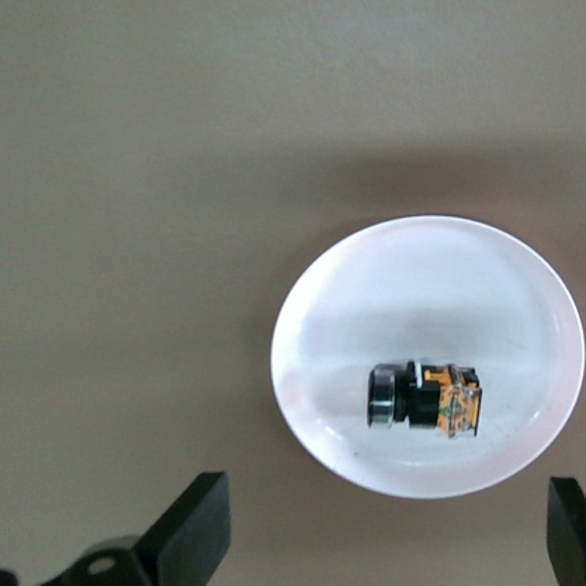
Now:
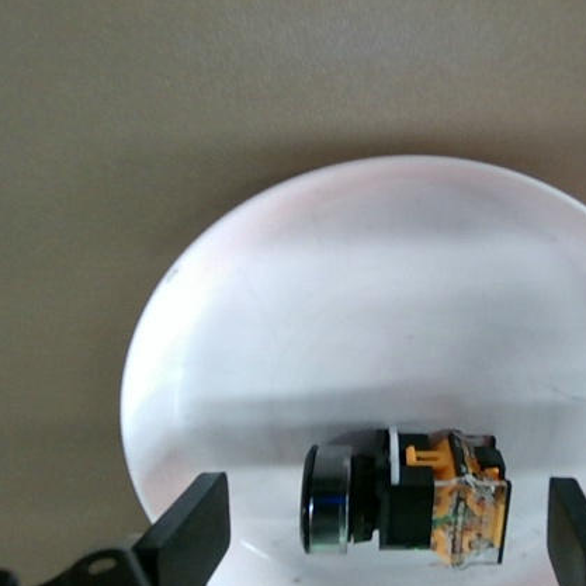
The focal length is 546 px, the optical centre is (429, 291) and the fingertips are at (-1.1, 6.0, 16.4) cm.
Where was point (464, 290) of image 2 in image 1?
[457, 285]
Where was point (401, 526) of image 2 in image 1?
[421, 412]
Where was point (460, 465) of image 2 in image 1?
[454, 381]
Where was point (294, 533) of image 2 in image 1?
[359, 421]
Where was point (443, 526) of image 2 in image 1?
[444, 413]
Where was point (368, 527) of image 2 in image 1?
[403, 412]
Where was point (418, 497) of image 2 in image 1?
[431, 396]
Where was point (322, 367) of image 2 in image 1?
[378, 326]
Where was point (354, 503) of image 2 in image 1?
[396, 400]
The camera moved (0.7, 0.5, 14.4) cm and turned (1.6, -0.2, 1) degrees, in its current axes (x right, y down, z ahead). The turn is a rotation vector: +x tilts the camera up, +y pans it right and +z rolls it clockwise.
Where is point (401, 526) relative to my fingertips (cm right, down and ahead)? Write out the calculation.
Match in image 1: (421, 412)
Lens distortion: small
With the camera's turn undone = (421, 412) rotated by (-1.6, 0.2, -1) degrees = (425, 428)
Parallax in y = 428 - 526 = -98 px
Pixels from centre = 428 - 291 = 137 px
Depth = (focal length * move down - pixels from centre * move ahead) / parallax = (546 * 0.5 - 137 * 14.4) / (-98) = (273 - 1972.8) / (-98) = -1699.8 / (-98) = 17.3 cm
Right of the camera = (x - centre x) * depth / focal length = (401 - 429) * 17.3 / 546 = -0.9 cm
Down from the camera = (y - centre y) * depth / focal length = (526 - 291) * 17.3 / 546 = 7.4 cm
From the fingertips = (right, down, depth) - fingertips = (-0.9, 7.4, 17.3) - (-1.1, 6.0, 16.4) = (0.2, 1.4, 0.9) cm
Between the fingers? maybe
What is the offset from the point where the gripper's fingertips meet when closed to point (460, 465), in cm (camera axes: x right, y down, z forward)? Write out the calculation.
Match in image 1: (454, 381)
Lens distortion: small
With the camera's turn undone = (454, 381) rotated by (-1.6, 0.2, -1) degrees = (458, 396)
Parallax in y = 396 - 465 = -69 px
Pixels from centre = 396 - 291 = 105 px
Depth = (focal length * move down - pixels from centre * move ahead) / parallax = (546 * 0.5 - 105 * 14.4) / (-69) = (273 - 1512) / (-69) = -1239 / (-69) = 18.0 cm
Right of the camera = (x - centre x) * depth / focal length = (460 - 429) * 18.0 / 546 = 1.0 cm
Down from the camera = (y - centre y) * depth / focal length = (465 - 291) * 18.0 / 546 = 5.7 cm
From the fingertips = (right, down, depth) - fingertips = (1.0, 5.7, 18.0) - (-1.1, 6.0, 16.4) = (2.1, -0.3, 1.6) cm
Between the fingers? no
